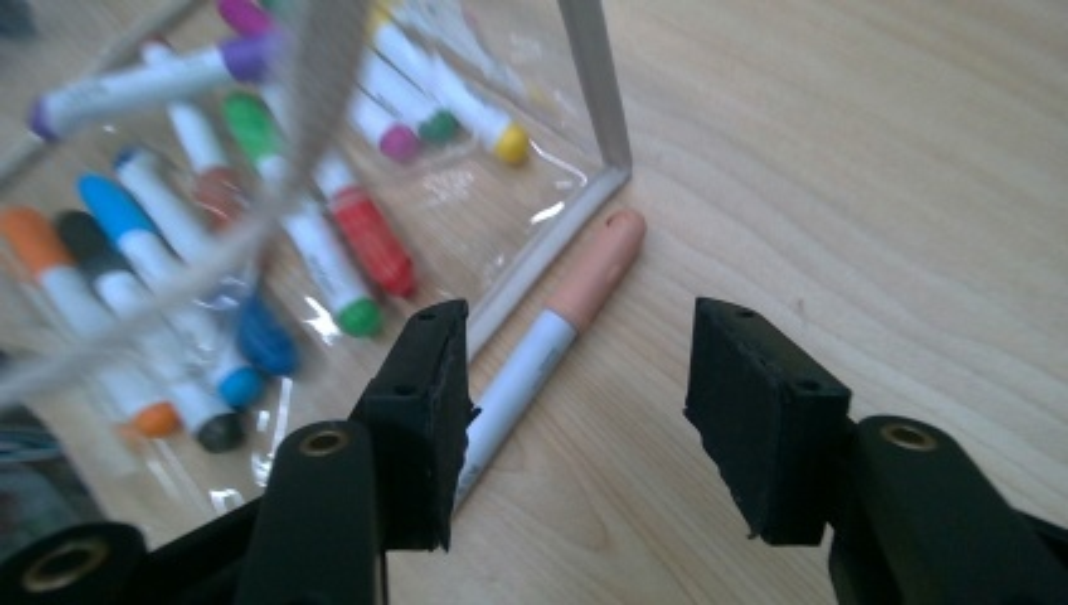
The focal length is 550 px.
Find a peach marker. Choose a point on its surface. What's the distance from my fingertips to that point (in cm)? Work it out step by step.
Where the fingertips would meet: at (576, 334), depth ≈ 11.2 cm
Peach marker: at (590, 281), depth ≈ 18.6 cm
Forward = object depth − fingertip depth = 18.6 − 11.2 = 7.4 cm
Right of the fingertips ≈ 1.1 cm
Down from the fingertips ≈ -1.4 cm
Straight-line distance = √(forward² + right² + down²) = √(7.4² + 1.1² + (-1.4)²) = 7.6 cm
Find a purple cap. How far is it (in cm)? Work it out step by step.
Location: (250, 51)
Edge pixels: (224, 63), (272, 56)
Size in the image = √((272 − 224)² + (63 − 56)²) = 49 px
Real size ≈ 1.9 cm
Distance from the camera = focal length × real size ÷ size in the image = 550 × 1.9 ÷ 49 = 21.3 cm
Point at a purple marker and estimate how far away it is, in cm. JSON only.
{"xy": [132, 89], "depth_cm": 22.7}
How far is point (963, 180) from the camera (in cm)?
19.0
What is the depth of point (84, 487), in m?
0.21
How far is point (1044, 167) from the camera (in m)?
0.19
